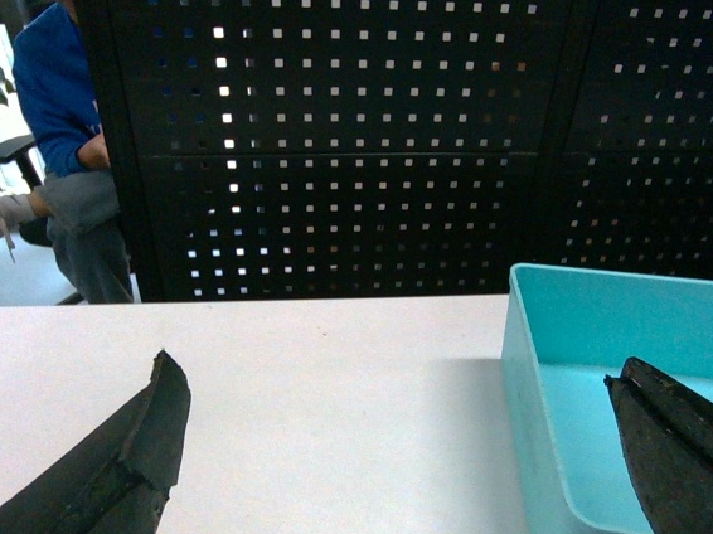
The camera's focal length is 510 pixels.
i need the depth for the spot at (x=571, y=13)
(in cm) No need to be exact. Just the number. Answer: 67
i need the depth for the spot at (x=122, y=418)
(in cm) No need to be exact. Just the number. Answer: 8
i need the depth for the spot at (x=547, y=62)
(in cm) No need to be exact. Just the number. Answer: 70
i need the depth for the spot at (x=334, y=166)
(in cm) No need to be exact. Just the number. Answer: 76
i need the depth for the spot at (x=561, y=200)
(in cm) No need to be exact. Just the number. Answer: 82
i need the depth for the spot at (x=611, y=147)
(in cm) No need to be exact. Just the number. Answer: 78
